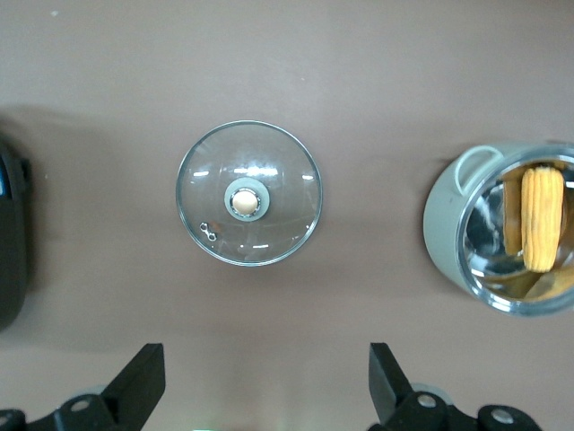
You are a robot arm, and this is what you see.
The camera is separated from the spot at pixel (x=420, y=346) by 63.8 cm.
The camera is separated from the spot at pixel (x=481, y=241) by 56.4 cm.
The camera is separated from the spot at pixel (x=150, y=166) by 56.3 cm.
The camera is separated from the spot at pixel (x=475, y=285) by 47.8 cm.
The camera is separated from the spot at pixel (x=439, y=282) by 61.4 cm.
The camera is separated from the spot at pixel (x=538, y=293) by 51.9 cm.
